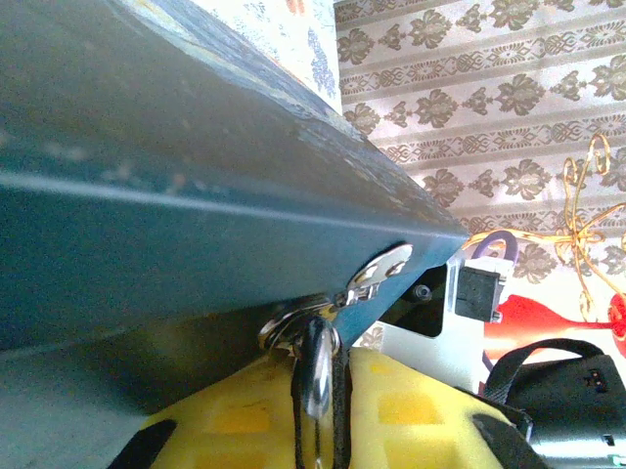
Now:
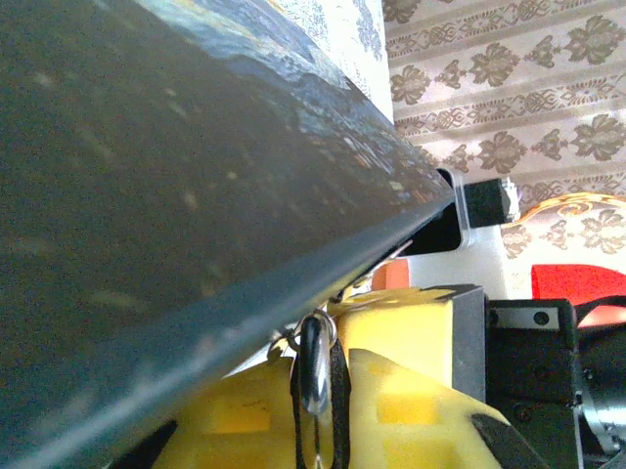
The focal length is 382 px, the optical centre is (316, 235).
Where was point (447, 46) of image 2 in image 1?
[395, 88]
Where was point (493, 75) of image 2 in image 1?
[435, 118]
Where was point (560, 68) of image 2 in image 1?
[492, 116]
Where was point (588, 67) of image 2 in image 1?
[515, 117]
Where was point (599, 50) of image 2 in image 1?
[523, 103]
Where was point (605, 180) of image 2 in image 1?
[530, 217]
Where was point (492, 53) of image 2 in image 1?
[435, 98]
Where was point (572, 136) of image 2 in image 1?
[503, 176]
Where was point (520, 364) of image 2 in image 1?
hidden
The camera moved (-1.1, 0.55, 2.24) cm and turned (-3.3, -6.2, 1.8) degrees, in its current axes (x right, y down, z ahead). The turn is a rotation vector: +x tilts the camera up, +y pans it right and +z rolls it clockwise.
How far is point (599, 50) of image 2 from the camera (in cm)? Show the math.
Match in image 1: (523, 103)
Lens distortion: small
Without the rotation = (523, 103) rotated by (3.3, 6.2, -1.8) degrees = (581, 60)
Shift in x = 581 - 599 = -18 px
Pixels from centre = 581 - 316 = 265 px
Depth = (focal length * move right - pixels from centre * move ahead) / shift = (382 * (-1.1) - 265 * 2.24) / (-18) = (-420.2 - 593.6) / (-18) = -1013.8 / (-18) = 56.3 cm
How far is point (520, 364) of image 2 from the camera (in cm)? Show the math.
Match in image 1: hidden, so can't triangulate
Depth: about 15.4 cm
